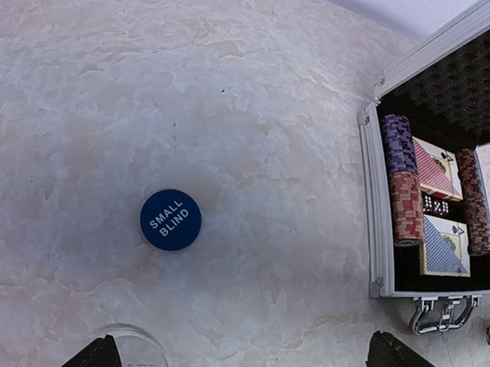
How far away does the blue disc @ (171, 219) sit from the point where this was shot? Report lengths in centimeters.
roughly 23.2 centimeters
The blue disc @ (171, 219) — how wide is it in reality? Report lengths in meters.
roughly 0.048 meters
